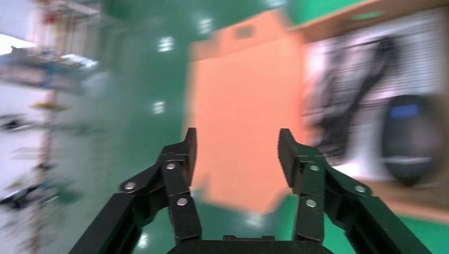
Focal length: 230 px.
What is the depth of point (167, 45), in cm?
72.5
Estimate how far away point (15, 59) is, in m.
3.018
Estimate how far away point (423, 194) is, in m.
0.260
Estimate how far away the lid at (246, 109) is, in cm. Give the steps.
Actual span: about 37.4 cm
Endpoints: (243, 21), (251, 211)
Apparent span = sqrt((251 - 243)^2 + (211 - 21)^2) = 190 px
Depth = focal length * actual span / apparent span = 230 * 37.4 / 190 = 45.3 cm
